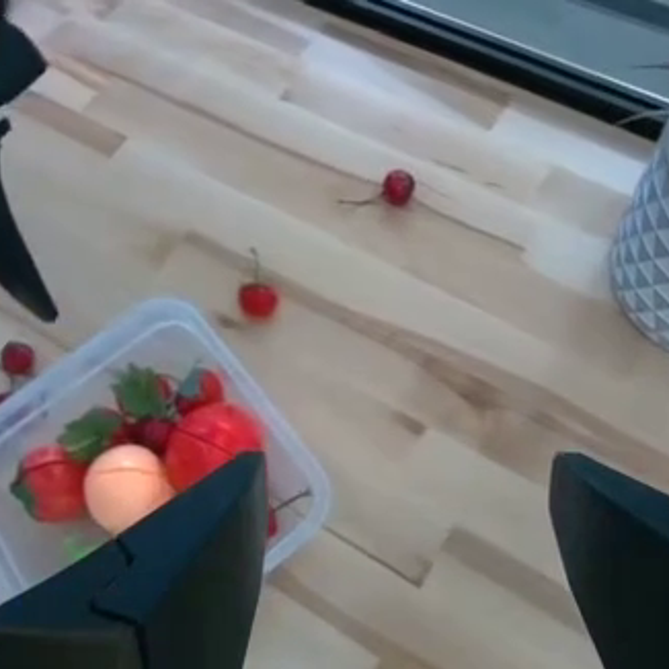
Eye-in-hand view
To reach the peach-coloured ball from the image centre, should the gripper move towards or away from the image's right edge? Away from
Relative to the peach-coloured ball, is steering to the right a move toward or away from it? Away from
